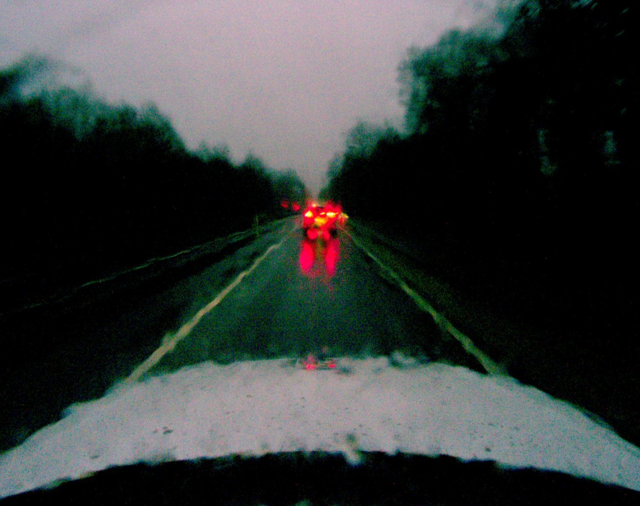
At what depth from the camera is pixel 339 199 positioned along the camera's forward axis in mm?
19905

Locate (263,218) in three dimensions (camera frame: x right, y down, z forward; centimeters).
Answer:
(-540, -324, 3848)

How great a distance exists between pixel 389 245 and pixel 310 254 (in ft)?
16.5

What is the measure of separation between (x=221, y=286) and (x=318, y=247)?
12665 mm

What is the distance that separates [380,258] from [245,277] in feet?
13.8

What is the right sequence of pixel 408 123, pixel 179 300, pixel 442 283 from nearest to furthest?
pixel 179 300
pixel 442 283
pixel 408 123

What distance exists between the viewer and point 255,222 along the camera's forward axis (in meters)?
38.2

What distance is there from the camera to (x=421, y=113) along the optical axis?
68.5 feet

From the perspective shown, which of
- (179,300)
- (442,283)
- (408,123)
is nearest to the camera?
(179,300)

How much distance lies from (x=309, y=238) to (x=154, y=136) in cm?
2719

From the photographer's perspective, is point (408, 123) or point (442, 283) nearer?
point (442, 283)

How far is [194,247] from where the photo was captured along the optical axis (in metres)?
16.5

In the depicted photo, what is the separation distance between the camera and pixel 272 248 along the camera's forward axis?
15.0m

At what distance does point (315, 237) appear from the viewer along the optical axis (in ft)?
65.6

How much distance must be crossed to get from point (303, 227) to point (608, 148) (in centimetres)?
1246

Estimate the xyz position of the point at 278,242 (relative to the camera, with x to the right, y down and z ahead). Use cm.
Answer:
(-175, -43, 1701)

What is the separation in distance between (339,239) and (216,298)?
536 inches

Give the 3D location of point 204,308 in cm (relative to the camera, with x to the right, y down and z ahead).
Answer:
(-175, 82, 627)

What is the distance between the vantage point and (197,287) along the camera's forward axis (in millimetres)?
7800

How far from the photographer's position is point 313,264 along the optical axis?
2011 cm

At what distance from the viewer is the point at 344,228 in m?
20.0
